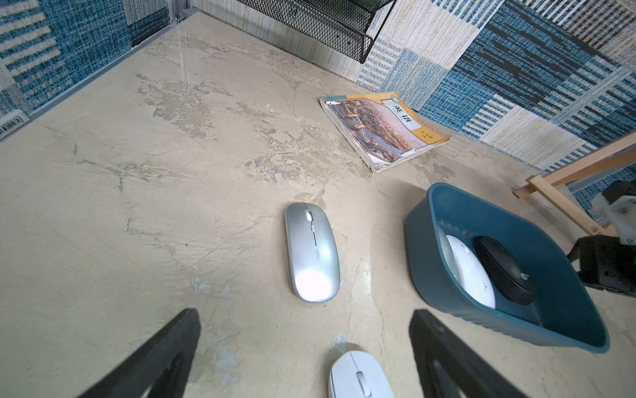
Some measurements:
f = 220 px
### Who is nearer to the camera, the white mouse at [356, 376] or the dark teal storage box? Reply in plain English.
The white mouse, I think.

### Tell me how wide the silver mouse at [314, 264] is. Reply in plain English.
5.3 cm wide.

